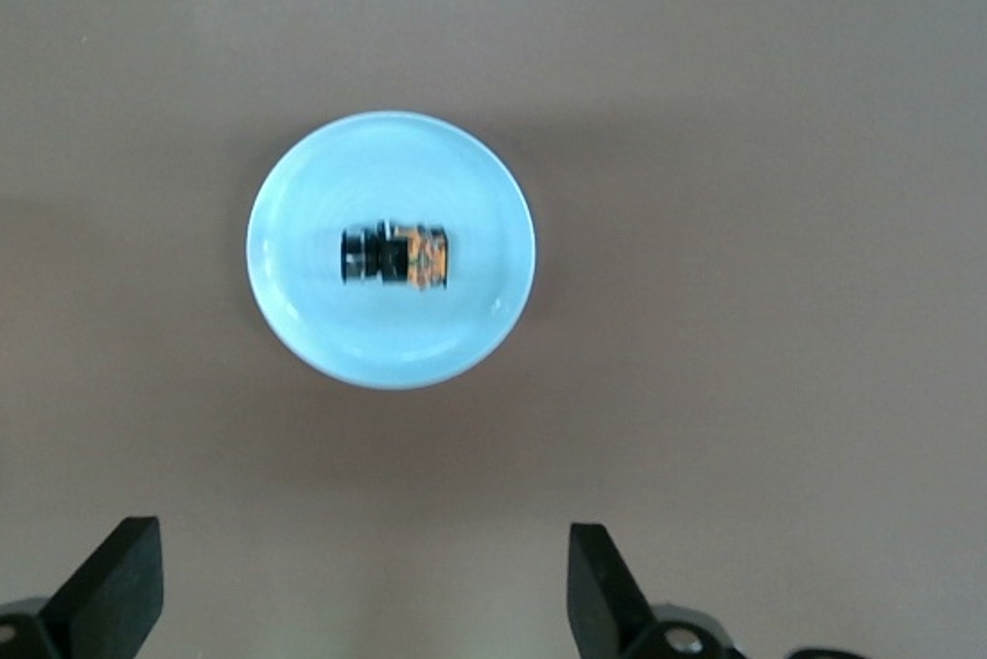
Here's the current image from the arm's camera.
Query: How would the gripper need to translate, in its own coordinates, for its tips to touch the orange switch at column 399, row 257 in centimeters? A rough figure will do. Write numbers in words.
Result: Zero centimetres right, five centimetres up, twenty-eight centimetres forward
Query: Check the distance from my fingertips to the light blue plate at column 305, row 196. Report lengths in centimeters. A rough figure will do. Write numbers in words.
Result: Thirty-two centimetres
